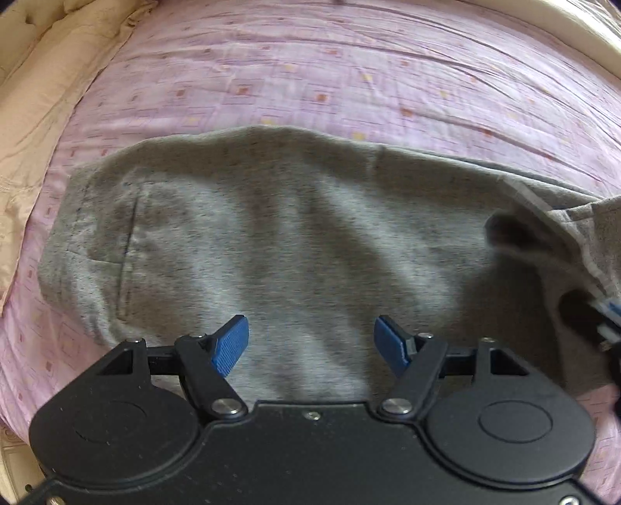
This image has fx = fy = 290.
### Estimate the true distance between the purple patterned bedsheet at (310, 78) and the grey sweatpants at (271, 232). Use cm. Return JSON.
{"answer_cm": 17.4}

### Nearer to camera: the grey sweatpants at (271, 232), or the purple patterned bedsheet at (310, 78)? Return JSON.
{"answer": "grey sweatpants"}

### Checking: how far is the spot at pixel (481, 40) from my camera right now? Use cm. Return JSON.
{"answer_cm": 26.7}

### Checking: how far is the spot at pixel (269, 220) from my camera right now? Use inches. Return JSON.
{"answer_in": 7.8}

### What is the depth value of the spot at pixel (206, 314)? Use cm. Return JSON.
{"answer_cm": 18.9}

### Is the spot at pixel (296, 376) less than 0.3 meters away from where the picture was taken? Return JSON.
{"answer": true}

